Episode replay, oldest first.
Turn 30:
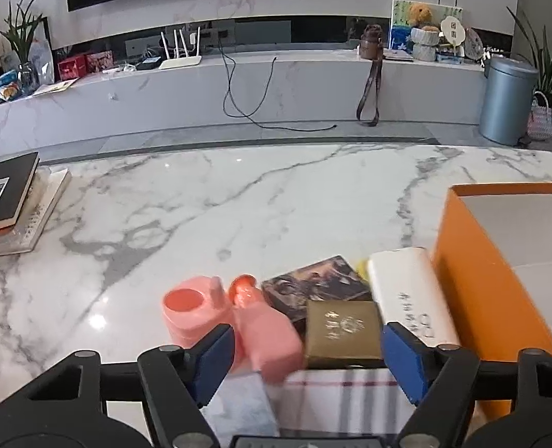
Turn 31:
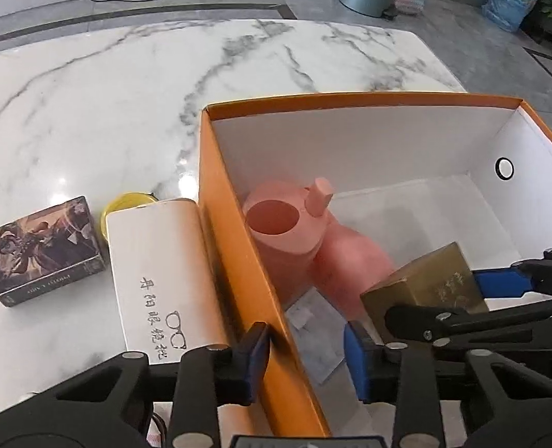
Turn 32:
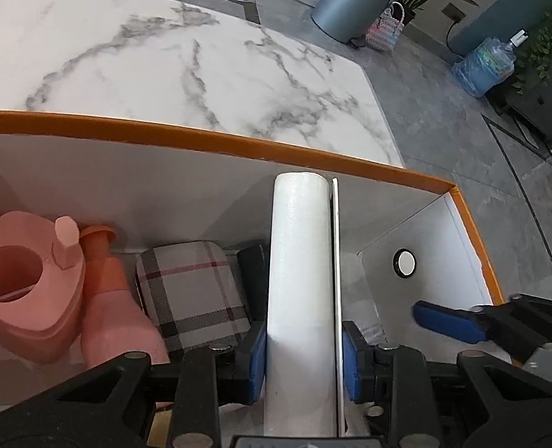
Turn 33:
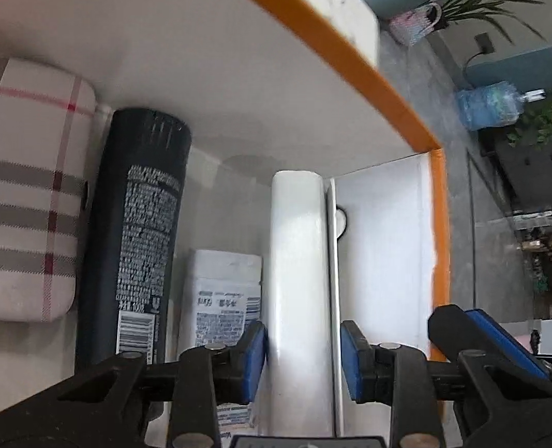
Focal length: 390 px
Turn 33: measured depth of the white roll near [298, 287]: 6 inches
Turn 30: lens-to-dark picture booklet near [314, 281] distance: 14 inches
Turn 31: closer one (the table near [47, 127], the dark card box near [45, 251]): the dark card box
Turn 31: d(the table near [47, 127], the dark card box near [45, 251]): 6 inches
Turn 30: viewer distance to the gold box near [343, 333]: 11 inches
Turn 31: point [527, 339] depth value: 5 inches
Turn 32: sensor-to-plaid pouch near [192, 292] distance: 9 inches
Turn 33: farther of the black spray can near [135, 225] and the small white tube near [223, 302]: the small white tube
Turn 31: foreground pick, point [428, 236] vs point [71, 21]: point [428, 236]
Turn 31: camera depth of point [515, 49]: 72 inches
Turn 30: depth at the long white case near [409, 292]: 12 inches
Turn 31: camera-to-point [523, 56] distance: 71 inches
